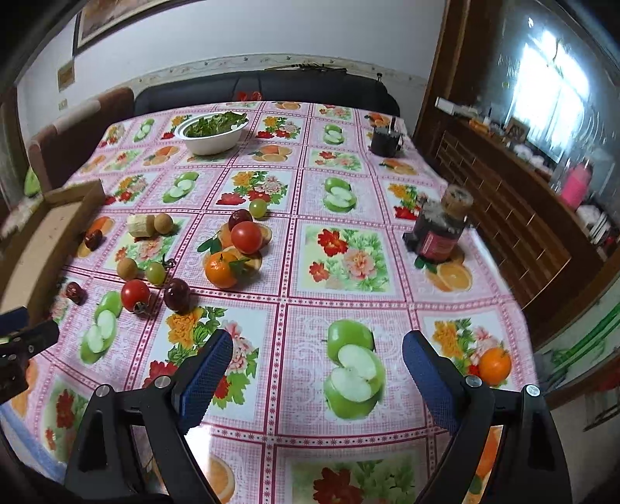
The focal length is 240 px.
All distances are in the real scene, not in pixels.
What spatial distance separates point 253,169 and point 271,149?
9.3 cm

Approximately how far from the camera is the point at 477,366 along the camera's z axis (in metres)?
0.179

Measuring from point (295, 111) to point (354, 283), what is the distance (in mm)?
485

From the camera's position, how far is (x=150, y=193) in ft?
0.997

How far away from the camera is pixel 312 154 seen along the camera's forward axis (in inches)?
16.48

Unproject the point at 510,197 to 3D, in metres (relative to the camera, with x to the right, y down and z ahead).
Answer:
(0.703, -0.250, 0.625)

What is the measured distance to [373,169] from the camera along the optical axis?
15.44 inches

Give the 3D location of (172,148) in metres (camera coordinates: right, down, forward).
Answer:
(-0.315, -0.259, 0.406)

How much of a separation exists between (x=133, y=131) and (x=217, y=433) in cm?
69.9

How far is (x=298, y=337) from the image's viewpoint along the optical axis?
19.1 cm

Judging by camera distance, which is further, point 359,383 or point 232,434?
point 359,383

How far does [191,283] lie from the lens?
8.40 inches

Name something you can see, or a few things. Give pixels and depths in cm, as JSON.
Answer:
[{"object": "dark jar", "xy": [440, 233], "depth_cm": 23.2}, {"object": "dark cup", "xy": [384, 140], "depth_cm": 42.5}]

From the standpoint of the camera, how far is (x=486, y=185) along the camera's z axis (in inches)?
29.46

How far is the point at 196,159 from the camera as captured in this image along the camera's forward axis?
0.375 metres

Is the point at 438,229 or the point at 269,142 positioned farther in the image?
the point at 269,142

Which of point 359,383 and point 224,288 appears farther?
point 224,288

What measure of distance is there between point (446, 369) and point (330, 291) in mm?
157
